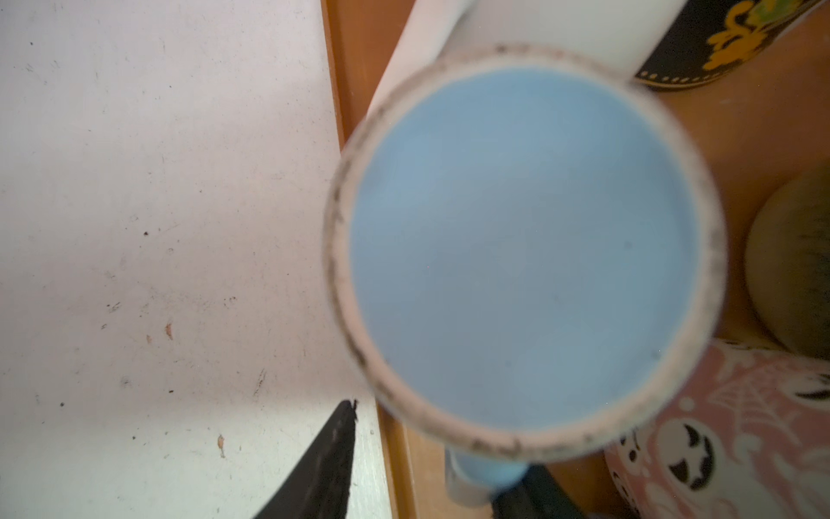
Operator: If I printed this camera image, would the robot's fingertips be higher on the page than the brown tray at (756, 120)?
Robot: no
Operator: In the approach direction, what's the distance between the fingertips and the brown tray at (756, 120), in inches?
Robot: 3.5
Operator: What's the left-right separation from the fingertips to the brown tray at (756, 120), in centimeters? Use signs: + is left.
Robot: -16.5
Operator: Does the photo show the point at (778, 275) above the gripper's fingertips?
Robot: yes
